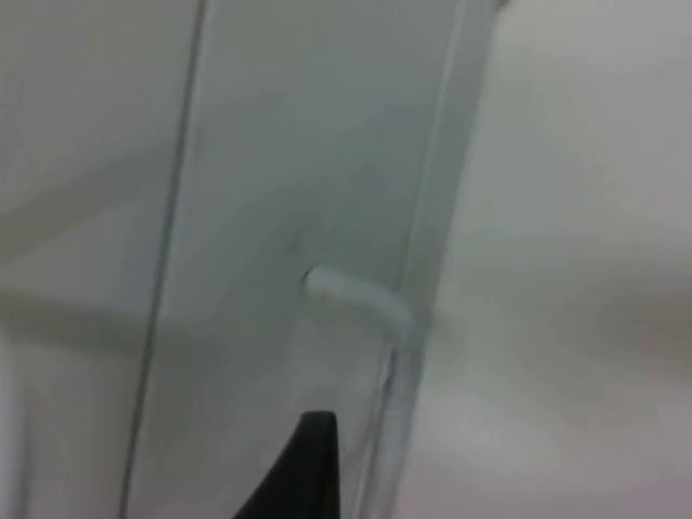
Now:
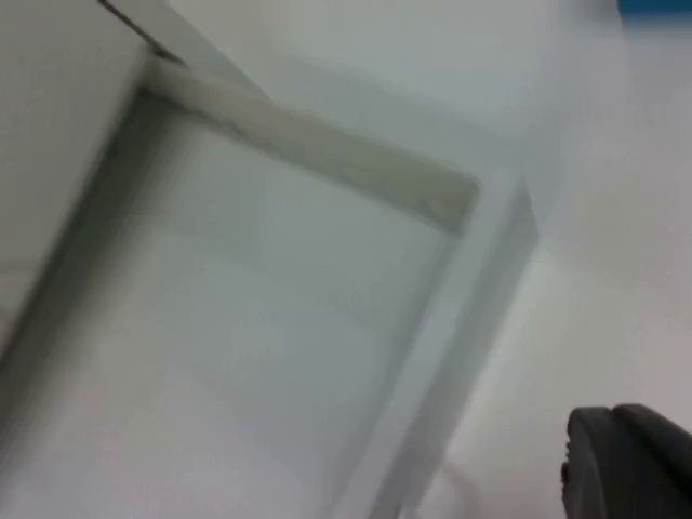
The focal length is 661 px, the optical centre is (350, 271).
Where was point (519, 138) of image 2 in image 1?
out of view
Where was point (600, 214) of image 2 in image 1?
out of view
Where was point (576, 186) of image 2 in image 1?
out of view
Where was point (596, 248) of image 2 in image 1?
out of view
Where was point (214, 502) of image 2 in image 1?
out of view
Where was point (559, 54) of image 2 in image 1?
out of view
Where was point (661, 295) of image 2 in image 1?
out of view
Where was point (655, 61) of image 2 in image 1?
out of view
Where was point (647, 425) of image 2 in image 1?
on the gripper
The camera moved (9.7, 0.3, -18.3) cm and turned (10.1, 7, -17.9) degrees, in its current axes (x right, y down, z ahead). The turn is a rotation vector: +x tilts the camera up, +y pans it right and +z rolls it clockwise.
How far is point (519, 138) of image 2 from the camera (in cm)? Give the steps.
In image 1: out of view, so can't triangulate
Depth by eye ≈ 30.3 cm
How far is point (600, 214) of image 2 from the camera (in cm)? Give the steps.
In image 1: out of view, so can't triangulate
Depth by eye ≈ 28.0 cm
